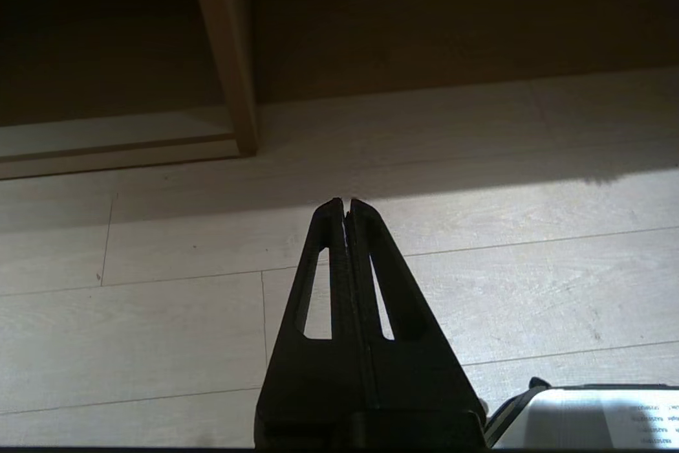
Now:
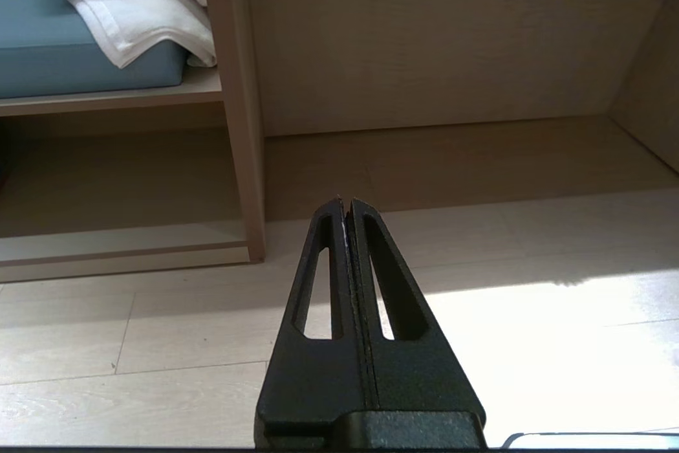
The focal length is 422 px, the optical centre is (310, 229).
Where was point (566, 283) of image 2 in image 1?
[598, 181]
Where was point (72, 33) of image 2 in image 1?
out of view
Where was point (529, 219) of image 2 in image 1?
[567, 101]
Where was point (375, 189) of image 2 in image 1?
[386, 62]
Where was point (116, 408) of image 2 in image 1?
[106, 322]
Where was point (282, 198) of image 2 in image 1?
[275, 74]
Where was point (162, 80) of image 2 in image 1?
out of view
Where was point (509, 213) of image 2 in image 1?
[543, 93]
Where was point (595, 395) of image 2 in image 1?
[610, 306]
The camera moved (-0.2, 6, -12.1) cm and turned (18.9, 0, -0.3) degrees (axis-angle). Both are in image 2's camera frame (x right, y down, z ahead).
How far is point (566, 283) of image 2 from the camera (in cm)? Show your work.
In image 1: (598, 181)
Lens distortion: small
Corrected for the turn = (598, 181) rotated by (-18.9, 0, 0.3) degrees = (603, 323)
Parallax in y = 323 - 283 = 40 px
Pixels from centre = 323 - 229 = 94 px
Depth = (focal length * move down - pixels from centre * move ahead) / parallax = (422 * 6 - 94 * (-12.1)) / 40 = (2532 - (-1137.4)) / 40 = 3669.4 / 40 = 91.7 cm
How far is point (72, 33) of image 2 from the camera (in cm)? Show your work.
In image 1: out of view, so can't triangulate
Depth by eye: about 64.9 cm
